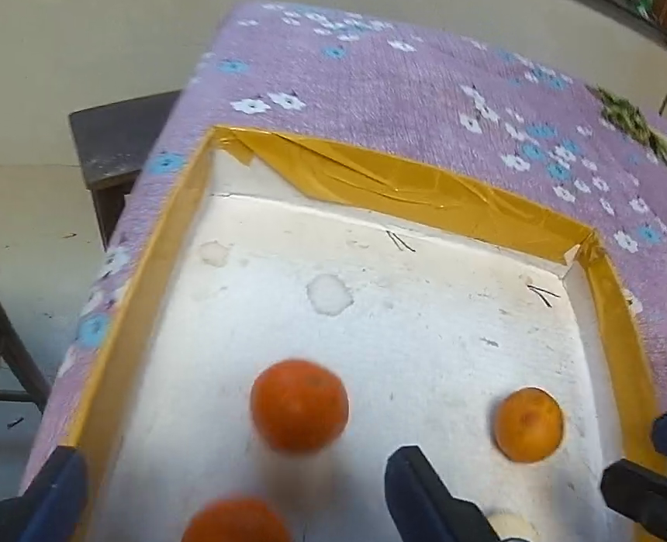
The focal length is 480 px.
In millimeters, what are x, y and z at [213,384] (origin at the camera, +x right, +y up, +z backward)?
(-46, -44, -176)

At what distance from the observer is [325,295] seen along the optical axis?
0.220m

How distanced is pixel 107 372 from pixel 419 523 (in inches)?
3.98

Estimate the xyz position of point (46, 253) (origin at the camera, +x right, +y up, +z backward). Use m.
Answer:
(-0.775, 0.065, -1.133)

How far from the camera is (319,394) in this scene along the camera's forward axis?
0.157 meters

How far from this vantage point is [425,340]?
0.218m

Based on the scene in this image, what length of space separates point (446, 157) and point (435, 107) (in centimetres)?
7.3

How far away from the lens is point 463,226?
10.31 inches

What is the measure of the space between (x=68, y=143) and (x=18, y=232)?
0.334 meters

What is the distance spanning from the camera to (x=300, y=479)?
160 millimetres

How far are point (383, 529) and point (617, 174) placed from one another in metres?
0.414

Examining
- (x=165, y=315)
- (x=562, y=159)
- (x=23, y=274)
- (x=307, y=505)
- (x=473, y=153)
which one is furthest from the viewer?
(x=23, y=274)

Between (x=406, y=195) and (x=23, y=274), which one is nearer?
(x=406, y=195)

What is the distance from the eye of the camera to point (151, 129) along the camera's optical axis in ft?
2.517

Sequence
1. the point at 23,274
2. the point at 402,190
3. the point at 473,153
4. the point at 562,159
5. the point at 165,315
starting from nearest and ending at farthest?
the point at 165,315, the point at 402,190, the point at 473,153, the point at 562,159, the point at 23,274

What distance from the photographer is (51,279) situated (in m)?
1.081

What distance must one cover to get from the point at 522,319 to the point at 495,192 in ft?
0.224

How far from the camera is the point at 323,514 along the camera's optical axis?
15.4 cm

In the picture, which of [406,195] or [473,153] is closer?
[406,195]

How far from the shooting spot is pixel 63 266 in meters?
1.116

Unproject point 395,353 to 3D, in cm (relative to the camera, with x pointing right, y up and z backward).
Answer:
(2.8, -3.6, -20.8)

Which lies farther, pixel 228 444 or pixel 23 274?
pixel 23 274

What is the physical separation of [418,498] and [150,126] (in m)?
0.815
